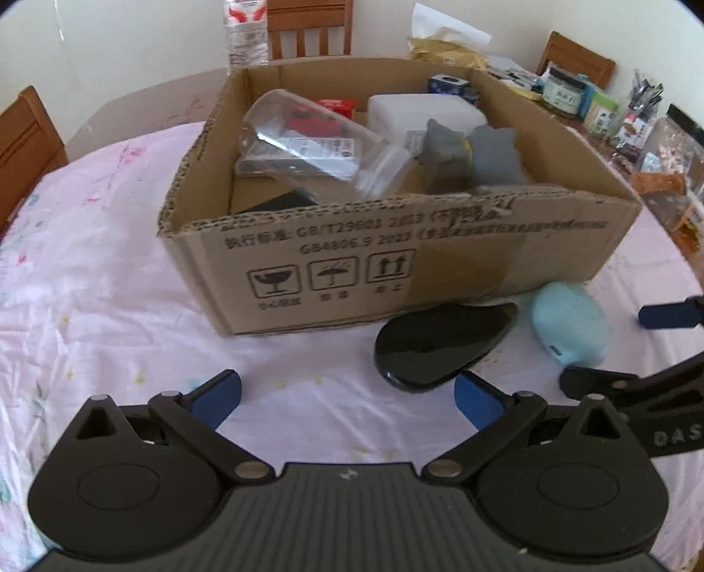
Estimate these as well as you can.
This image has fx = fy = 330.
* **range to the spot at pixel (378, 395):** 148 mm
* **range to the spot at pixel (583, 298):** 159 mm
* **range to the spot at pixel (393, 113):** 212 mm
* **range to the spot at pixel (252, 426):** 138 mm
